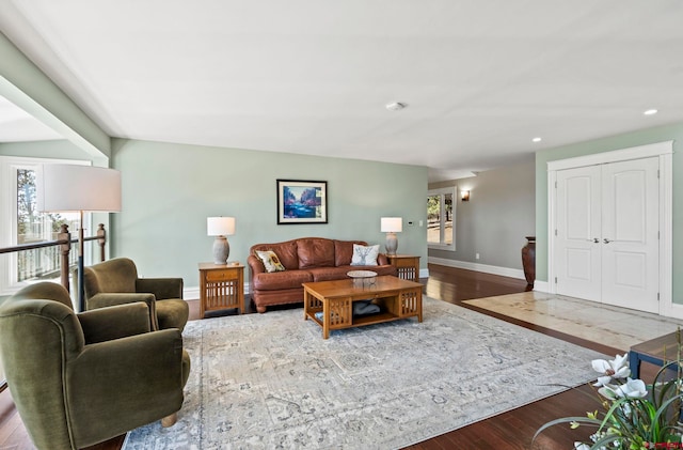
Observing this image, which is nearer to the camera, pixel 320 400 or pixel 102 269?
pixel 320 400

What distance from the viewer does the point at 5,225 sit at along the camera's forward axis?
4.12 meters

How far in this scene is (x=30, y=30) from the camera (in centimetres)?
190

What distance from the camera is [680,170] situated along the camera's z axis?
371 centimetres

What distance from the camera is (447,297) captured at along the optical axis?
4.70 meters

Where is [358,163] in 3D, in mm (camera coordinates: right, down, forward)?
(313, -1173, 5902)

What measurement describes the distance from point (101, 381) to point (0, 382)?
4.40ft

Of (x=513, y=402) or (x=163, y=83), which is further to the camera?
(x=163, y=83)

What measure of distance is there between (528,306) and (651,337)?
1254 mm

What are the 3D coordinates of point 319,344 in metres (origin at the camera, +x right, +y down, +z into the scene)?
(-0.21, 1.13, 2.93)

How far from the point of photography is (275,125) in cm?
379

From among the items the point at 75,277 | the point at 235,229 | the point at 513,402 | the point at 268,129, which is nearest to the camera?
the point at 513,402

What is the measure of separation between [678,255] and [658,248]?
0.60ft

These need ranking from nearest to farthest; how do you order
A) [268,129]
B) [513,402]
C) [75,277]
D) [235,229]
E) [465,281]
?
1. [513,402]
2. [75,277]
3. [268,129]
4. [235,229]
5. [465,281]

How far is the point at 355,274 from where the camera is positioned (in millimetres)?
3695

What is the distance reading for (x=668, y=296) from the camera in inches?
150

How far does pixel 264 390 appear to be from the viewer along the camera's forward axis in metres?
2.15

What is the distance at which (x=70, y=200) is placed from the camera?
2064mm

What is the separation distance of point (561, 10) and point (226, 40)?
1977 mm

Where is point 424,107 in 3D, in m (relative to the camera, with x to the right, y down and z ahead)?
(0.85, -1.20, 3.19)

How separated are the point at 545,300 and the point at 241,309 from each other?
14.1ft

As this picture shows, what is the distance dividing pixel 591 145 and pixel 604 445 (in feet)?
17.0

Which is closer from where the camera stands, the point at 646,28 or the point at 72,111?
the point at 646,28
